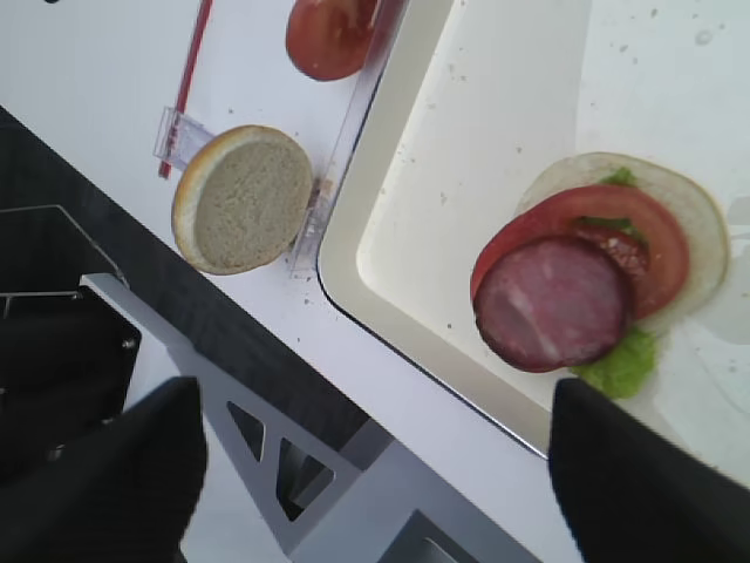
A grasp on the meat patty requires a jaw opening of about 2.4 inches.
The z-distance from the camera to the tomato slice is 8.8 inches.
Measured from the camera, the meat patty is 8.9 inches away.
